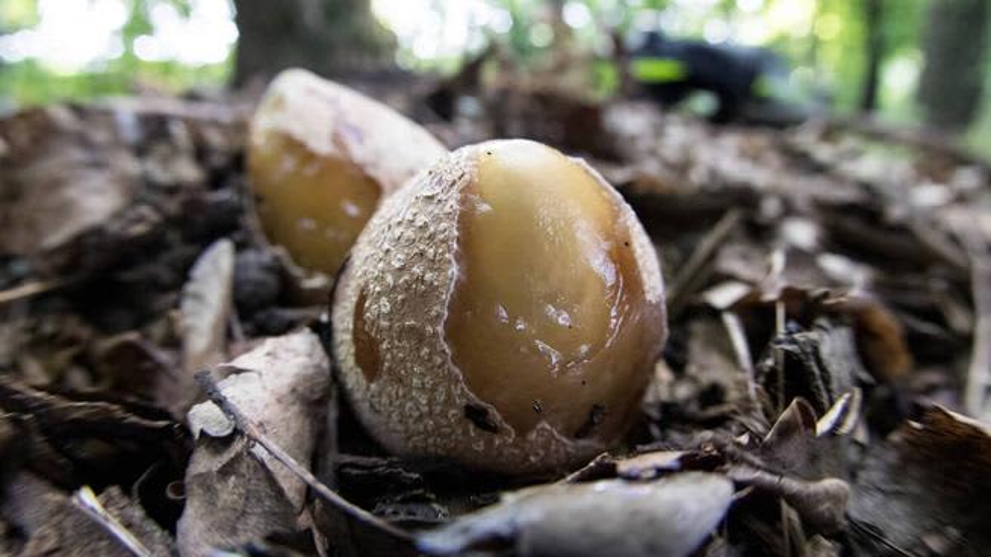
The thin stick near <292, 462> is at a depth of 12 cm.
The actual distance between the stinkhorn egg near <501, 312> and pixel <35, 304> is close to 11 cm.
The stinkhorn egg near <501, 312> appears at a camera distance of 13 cm.
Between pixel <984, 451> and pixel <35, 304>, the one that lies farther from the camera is pixel <35, 304>.
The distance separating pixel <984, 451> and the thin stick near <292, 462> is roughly 9 cm.
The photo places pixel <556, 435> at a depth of 13 cm.
